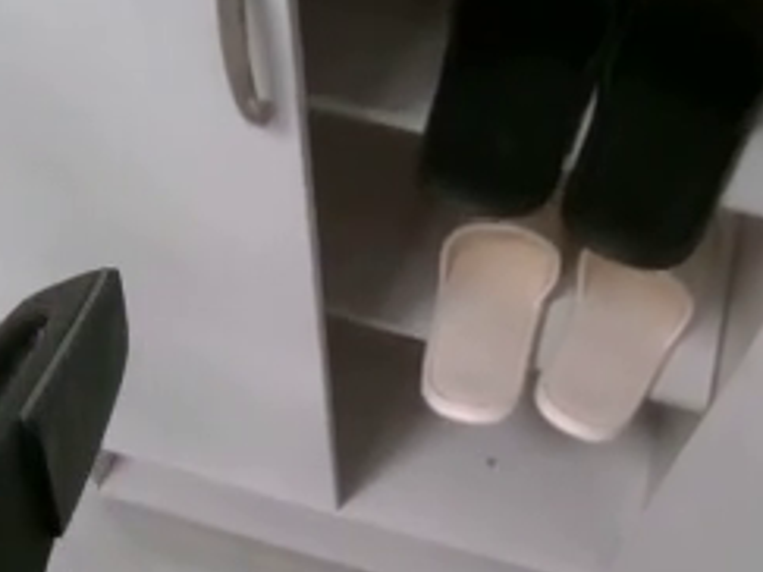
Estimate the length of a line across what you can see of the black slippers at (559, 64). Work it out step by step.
Actual size ≈ 18.6 cm
Opposite edges: (453, 27), (746, 131)
Apparent size = √((746 − 453)² + (131 − 27)²) = 311 px
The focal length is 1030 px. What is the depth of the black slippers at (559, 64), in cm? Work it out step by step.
Distance from the camera = focal length × actual size / apparent size = 1030 × 18.6 / 311 = 61.6 cm
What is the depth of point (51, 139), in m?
0.576
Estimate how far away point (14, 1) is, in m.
0.490
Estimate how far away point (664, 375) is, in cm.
80.2
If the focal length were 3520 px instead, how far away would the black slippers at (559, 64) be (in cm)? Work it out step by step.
Distance from the camera = focal length × actual size / apparent size = 3520 × 18.6 / 311 = 210.5 cm
